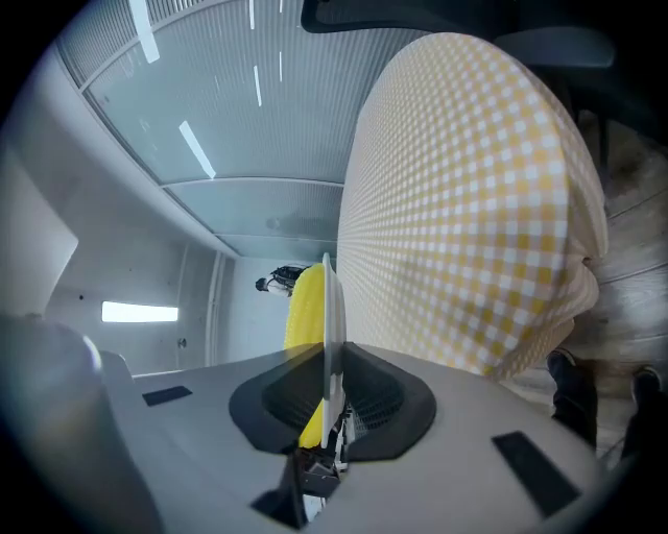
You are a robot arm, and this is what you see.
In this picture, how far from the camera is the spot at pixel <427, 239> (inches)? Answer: It's about 7.4 in away.
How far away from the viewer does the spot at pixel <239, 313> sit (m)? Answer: Estimated at 2.830 m.
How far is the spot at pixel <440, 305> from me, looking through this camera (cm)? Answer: Its depth is about 15.6 cm.
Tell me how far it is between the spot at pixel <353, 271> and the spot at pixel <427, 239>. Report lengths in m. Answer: Around 0.389 m, point to point.
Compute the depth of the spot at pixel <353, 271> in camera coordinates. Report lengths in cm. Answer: Looks like 56.8 cm.
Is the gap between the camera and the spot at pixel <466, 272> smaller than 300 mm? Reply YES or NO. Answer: YES
